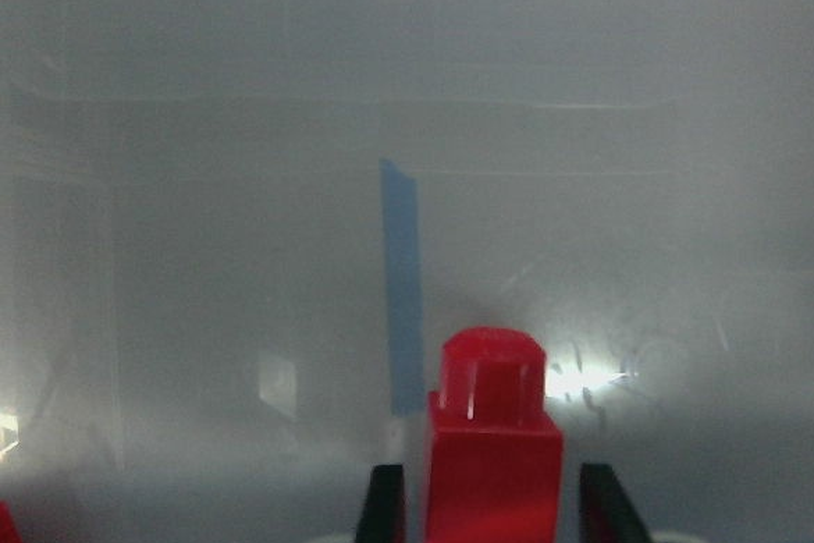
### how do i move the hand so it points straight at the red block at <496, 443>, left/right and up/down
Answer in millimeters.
left by 1; up by 16

